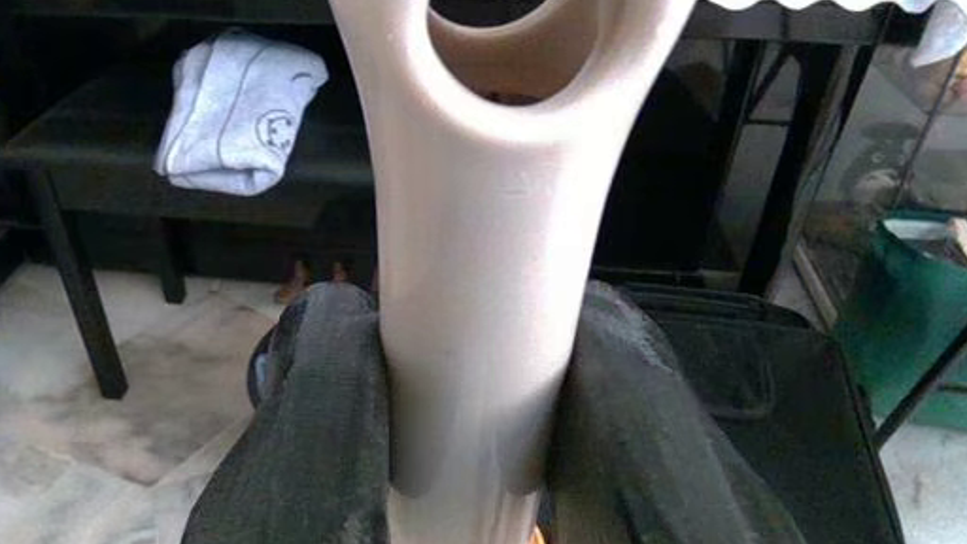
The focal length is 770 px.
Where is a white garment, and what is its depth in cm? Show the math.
Location: (246, 87)
Edges: (173, 98), (297, 132)
Size in the image = √((297 − 173)² + (132 − 98)²) = 129 px
True size ≈ 14.9 cm
Depth = focal length × true size ÷ size in the image = 770 × 14.9 ÷ 129 = 88.9 cm
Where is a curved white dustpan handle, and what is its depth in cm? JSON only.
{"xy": [490, 191], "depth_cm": 6.3}
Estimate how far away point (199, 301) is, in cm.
142.1
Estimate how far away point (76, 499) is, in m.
1.054
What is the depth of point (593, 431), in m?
0.072
